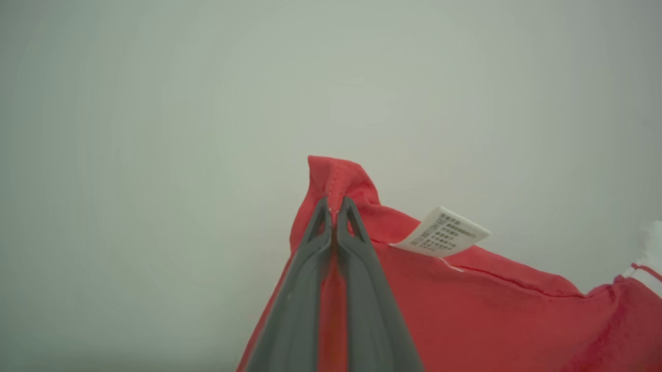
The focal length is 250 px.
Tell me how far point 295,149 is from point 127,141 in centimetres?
21.6

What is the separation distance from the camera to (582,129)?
1.149 ft

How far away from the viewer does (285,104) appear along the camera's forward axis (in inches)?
12.46

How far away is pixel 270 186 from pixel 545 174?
1.301 ft

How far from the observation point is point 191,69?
0.992ft

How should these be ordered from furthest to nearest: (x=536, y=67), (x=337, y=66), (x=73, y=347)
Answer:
(x=73, y=347), (x=536, y=67), (x=337, y=66)

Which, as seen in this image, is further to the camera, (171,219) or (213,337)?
(213,337)

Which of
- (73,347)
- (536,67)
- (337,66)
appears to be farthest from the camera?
(73,347)

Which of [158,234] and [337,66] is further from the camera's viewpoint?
[158,234]

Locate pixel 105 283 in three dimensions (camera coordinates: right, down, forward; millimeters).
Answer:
(-337, 157, 362)

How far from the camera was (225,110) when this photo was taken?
1.031ft

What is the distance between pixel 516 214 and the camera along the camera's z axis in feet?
1.216

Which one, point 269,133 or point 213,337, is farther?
point 213,337

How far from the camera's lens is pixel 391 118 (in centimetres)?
32.7

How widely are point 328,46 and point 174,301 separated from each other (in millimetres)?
426

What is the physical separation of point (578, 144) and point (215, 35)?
52.1 cm

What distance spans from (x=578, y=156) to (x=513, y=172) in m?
0.105

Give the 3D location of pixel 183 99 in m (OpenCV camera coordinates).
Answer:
(-0.182, -0.098, 0.309)

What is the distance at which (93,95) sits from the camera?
0.301 meters

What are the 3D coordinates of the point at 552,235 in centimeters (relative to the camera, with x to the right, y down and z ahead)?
(34.8, 8.9, 38.3)

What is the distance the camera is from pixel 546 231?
1.250ft

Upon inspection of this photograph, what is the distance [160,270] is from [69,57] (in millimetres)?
307

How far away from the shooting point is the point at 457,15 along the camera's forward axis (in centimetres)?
32.2
